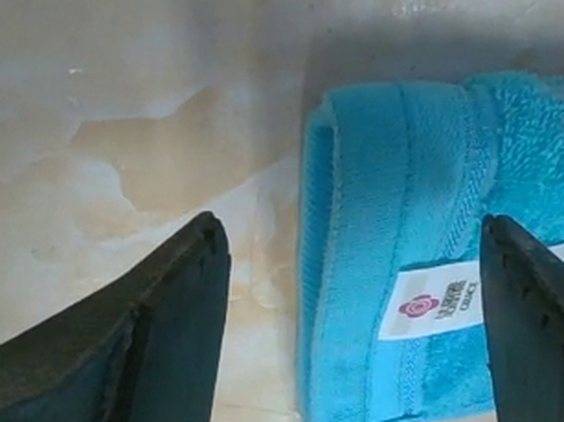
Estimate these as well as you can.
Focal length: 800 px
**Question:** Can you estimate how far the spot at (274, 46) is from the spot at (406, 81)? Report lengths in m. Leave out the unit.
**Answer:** 0.031

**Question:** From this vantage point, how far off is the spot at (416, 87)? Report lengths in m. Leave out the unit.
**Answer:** 0.158

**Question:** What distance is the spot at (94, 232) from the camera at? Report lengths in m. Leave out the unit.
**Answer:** 0.179

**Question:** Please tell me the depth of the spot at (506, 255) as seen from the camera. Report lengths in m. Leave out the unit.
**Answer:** 0.125

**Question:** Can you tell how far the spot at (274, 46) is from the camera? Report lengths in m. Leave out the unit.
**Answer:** 0.160

